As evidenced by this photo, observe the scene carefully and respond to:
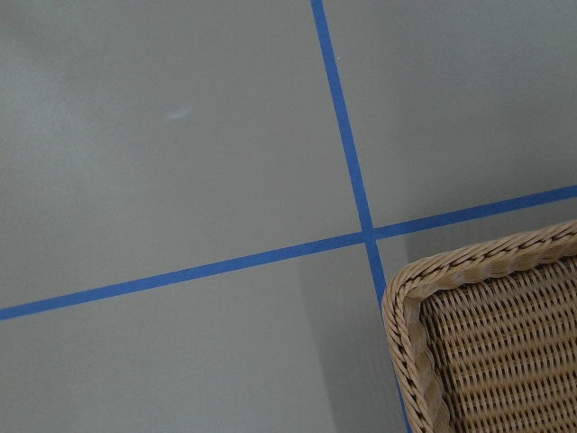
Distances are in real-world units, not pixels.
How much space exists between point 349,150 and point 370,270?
10.7 cm

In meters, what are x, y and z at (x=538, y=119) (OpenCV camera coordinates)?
(0.218, -0.086, 0.363)

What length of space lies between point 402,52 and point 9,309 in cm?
42.5

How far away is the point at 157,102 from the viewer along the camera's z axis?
38.2cm

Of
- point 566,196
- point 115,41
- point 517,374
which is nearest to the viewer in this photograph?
point 517,374

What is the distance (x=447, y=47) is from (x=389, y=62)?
0.172 ft

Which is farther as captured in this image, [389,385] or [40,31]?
[40,31]

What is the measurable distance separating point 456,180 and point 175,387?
0.306 m

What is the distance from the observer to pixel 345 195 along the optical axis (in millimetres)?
369

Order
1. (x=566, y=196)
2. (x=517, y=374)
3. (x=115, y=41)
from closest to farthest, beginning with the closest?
(x=517, y=374)
(x=566, y=196)
(x=115, y=41)

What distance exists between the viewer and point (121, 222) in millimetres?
379

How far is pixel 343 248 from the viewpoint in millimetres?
367

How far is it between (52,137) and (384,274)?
327 millimetres

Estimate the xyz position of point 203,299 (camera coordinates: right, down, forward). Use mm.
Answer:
(-76, 73, 372)

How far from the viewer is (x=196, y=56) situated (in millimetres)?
382

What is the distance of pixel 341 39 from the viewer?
1.233ft

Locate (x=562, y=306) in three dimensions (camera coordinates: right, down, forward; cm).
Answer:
(22.1, 7.1, 33.7)

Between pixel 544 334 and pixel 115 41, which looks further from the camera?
pixel 115 41

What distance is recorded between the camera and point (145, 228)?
14.87 inches

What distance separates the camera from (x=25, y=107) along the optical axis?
0.389 metres

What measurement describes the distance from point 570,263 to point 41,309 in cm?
45.8

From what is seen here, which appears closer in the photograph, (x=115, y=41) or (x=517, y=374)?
(x=517, y=374)

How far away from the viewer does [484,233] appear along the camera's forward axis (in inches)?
14.22
